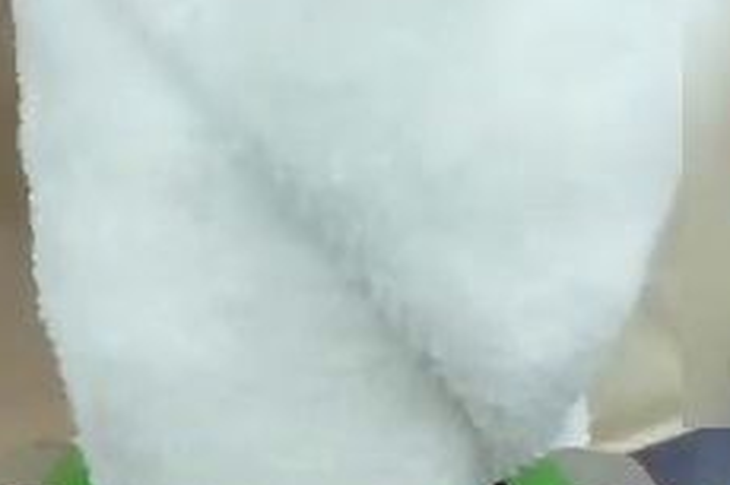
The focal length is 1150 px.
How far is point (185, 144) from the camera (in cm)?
9.8
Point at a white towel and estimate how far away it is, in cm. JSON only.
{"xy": [385, 77], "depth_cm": 9.2}
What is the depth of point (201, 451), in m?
0.104
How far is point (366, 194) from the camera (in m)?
0.096
